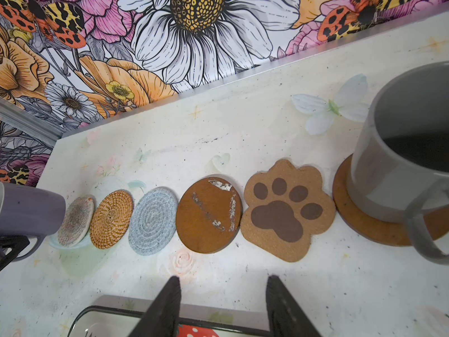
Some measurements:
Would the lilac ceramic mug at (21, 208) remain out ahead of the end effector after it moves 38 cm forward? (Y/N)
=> N
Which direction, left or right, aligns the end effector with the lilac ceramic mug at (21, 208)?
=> Left!
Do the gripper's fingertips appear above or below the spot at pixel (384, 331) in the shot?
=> Above
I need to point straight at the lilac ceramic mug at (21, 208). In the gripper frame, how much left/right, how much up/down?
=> Left 31.5 cm, down 8.6 cm
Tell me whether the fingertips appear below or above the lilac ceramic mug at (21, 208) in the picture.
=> Below
